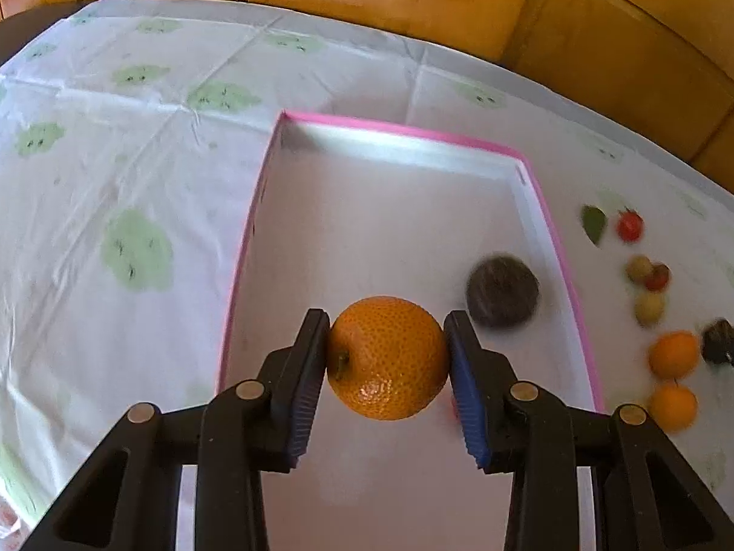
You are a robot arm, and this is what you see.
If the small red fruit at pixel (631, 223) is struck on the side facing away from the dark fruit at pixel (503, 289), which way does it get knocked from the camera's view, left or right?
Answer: Left.
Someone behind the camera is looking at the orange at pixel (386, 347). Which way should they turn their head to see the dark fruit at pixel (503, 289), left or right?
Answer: Right.
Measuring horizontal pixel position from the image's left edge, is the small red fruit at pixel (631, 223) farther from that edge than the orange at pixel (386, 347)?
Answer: Yes.
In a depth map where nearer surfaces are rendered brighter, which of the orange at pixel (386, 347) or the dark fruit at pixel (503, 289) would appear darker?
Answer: The dark fruit.
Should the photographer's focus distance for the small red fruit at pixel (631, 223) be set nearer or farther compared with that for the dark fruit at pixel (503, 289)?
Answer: Farther.
